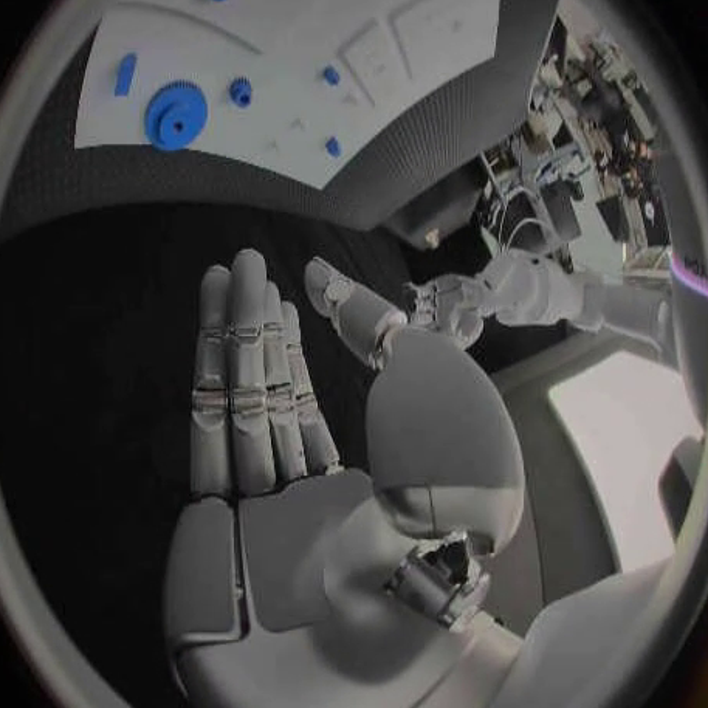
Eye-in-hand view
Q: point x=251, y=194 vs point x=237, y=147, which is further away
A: Point x=251, y=194
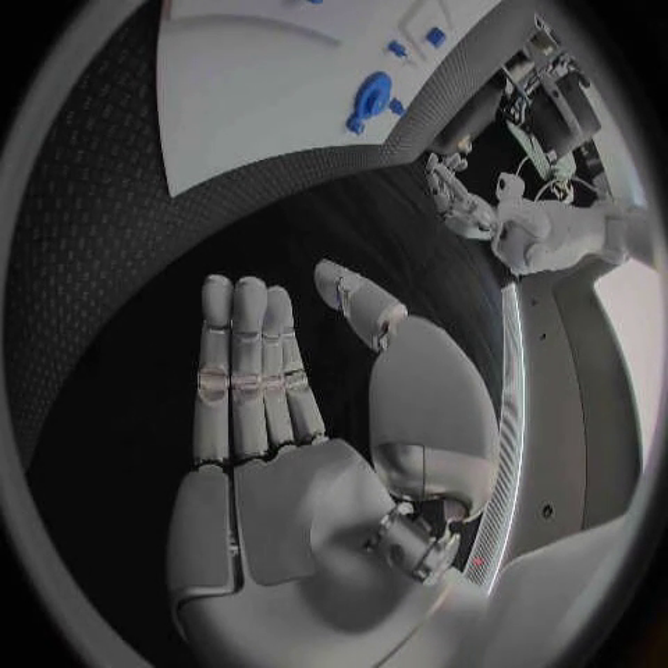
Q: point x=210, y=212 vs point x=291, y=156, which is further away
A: Point x=291, y=156
